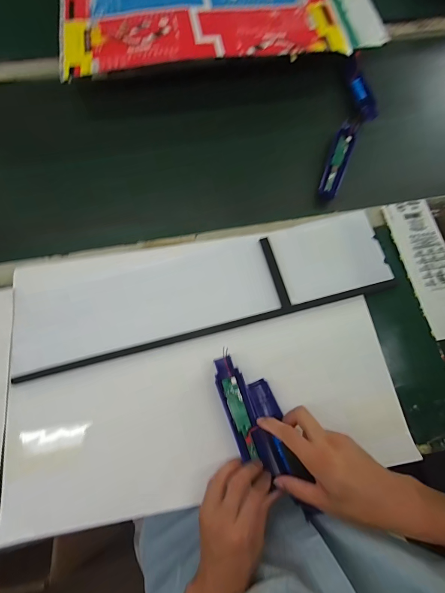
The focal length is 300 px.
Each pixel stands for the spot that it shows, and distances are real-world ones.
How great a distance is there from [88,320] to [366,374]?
1.436ft

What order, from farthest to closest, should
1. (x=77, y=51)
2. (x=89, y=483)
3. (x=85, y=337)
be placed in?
(x=77, y=51) → (x=85, y=337) → (x=89, y=483)

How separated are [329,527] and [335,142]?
0.618 meters

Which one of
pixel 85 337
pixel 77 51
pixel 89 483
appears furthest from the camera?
pixel 77 51

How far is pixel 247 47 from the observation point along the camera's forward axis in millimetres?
546

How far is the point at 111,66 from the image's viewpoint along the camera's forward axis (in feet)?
1.760

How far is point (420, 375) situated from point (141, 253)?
0.474 m

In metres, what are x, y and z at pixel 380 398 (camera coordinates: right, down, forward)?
(0.228, 0.147, 0.450)

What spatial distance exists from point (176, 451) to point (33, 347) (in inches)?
10.49

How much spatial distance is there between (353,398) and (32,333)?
0.488 m

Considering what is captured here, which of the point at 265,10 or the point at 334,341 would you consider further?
the point at 265,10

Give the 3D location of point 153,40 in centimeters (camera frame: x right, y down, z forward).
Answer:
(-12.9, -47.5, 55.2)

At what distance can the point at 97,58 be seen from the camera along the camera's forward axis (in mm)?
536

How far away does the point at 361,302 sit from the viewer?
48.7 centimetres

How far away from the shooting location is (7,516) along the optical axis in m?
0.386

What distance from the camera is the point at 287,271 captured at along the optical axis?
488 mm

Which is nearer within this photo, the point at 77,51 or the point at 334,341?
the point at 334,341

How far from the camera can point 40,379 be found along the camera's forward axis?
17.68 inches

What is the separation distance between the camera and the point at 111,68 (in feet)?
1.765

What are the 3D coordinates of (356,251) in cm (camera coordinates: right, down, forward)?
(22.0, -7.4, 50.7)

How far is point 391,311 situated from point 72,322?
50.4 cm

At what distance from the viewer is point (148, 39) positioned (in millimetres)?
555

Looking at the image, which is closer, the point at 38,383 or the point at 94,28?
the point at 38,383
